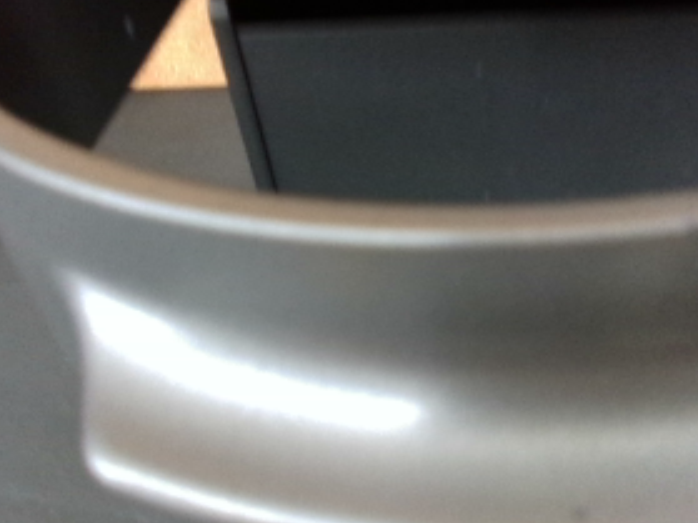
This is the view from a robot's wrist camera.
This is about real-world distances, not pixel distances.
* **the spot at (153, 118) → the spot at (649, 93) length:** 0.43 m
* **camera-to-spot at (16, 489) distance:** 0.35 m
* **depth of the spot at (18, 309):** 0.43 m
* **straight-line distance the spot at (18, 309) to the spot at (43, 336):** 0.03 m
* **Euclidean the spot at (686, 16)–the spot at (16, 489):** 0.33 m
* **range to the spot at (626, 111):** 0.17 m
* **the spot at (153, 118) minus the spot at (43, 336) depth:** 0.13 m
* **distance camera to the spot at (686, 16):** 0.16 m
